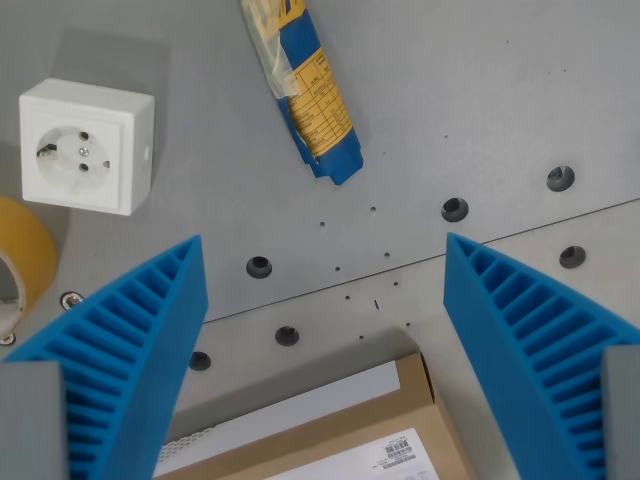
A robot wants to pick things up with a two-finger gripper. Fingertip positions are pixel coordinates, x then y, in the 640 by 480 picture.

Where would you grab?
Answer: [[16, 82], [168, 110]]

